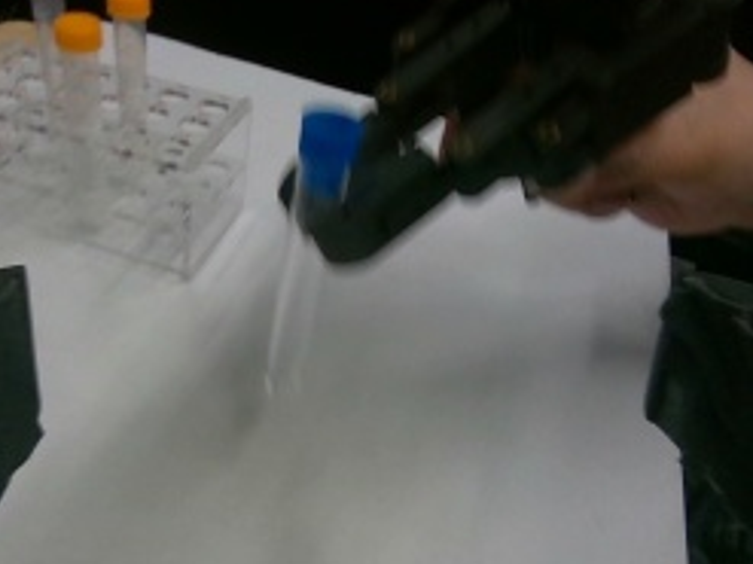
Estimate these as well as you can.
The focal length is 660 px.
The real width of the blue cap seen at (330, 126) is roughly 15 mm.
